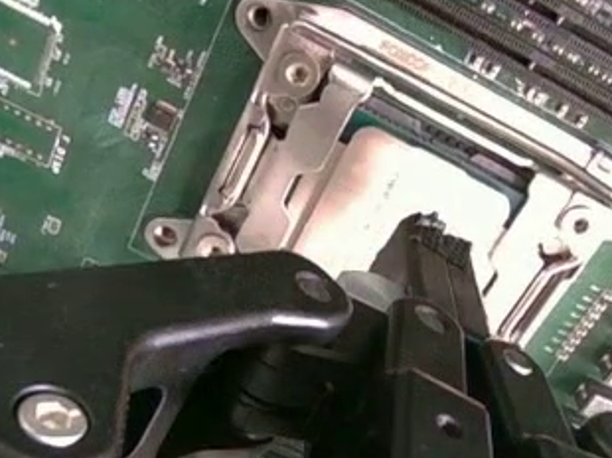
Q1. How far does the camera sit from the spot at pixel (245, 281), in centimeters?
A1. 11 centimeters.

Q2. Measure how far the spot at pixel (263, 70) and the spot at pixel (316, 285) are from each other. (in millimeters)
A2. 64 millimeters.

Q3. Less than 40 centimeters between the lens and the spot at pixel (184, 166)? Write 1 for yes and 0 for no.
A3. 1

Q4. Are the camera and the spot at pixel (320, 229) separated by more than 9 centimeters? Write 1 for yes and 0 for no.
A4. 1

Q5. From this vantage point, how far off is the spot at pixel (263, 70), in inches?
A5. 7 inches.

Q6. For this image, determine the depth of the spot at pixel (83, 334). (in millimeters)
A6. 86 millimeters.

